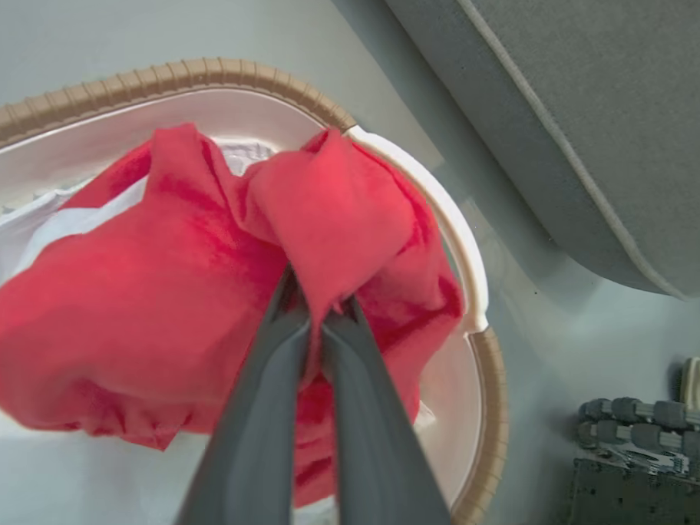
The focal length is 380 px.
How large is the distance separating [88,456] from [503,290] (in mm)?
396

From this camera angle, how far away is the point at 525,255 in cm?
45.5

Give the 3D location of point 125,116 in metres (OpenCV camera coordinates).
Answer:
(-0.092, -0.060, 0.141)

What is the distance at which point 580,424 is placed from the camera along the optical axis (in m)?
0.40

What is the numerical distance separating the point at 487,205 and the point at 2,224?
43.2 cm

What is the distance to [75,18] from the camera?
10.30 inches

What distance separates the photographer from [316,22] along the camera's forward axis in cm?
37.9

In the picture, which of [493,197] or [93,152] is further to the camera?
[493,197]

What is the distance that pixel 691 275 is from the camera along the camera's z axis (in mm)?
325

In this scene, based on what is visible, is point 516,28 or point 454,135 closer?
point 516,28

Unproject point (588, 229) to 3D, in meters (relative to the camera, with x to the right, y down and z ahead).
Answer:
(0.214, -0.030, 0.359)

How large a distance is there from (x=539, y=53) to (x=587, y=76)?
38 millimetres

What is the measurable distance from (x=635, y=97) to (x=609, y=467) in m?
0.32

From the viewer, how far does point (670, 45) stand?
0.24 meters

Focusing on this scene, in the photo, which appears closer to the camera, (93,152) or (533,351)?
(93,152)

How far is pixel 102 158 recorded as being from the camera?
5.88 inches

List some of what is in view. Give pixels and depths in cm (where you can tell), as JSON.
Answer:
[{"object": "clothing", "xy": [158, 304]}, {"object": "basket", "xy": [41, 109], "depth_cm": 11.3}]

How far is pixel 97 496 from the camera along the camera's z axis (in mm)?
178
